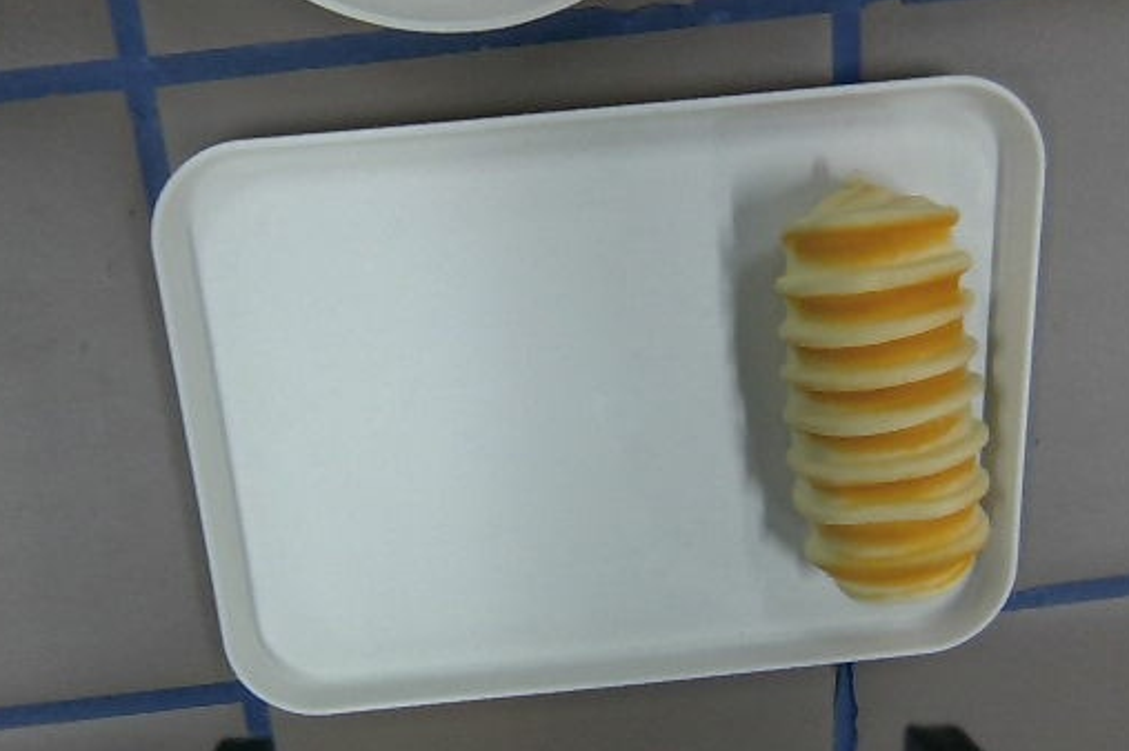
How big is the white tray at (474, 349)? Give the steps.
Physical size ≈ 31.0 cm
Edge pixels: (189, 436), (1028, 357)
Apparent size = sqrt((1028 - 189)^2 + (436 - 357)^2) = 843 px
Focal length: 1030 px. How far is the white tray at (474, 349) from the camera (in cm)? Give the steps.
Depth = focal length * physical size / apparent size = 1030 * 31.0 / 843 = 37.9 cm
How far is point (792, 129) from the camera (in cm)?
36.0
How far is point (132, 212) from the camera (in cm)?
36.1
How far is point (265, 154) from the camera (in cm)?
35.4
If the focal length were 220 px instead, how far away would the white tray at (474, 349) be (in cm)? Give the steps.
Depth = focal length * physical size / apparent size = 220 * 31.0 / 843 = 8.1 cm
